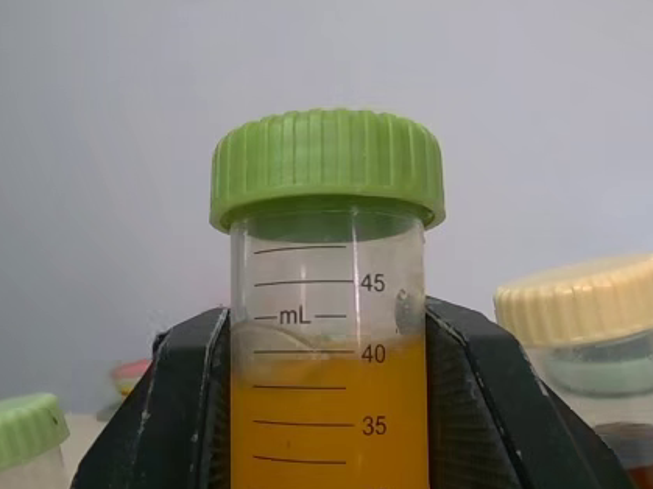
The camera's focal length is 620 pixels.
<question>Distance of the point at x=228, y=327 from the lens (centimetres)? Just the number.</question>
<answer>8.8</answer>
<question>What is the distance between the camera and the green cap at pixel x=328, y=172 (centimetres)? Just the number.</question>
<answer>7.8</answer>
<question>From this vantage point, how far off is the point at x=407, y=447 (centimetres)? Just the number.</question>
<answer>8.1</answer>
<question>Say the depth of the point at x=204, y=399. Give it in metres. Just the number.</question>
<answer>0.067</answer>
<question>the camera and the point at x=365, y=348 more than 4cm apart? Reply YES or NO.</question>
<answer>YES</answer>
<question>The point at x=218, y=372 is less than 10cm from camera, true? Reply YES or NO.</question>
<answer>YES</answer>
